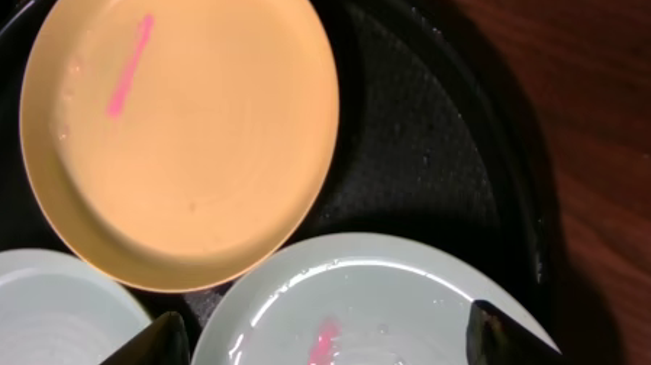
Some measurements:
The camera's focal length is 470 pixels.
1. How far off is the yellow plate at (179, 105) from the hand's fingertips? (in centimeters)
19.4 cm
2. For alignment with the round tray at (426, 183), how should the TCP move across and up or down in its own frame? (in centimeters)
right: 5.3 cm, down: 2.7 cm
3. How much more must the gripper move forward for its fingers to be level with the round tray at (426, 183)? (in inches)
5.2 in
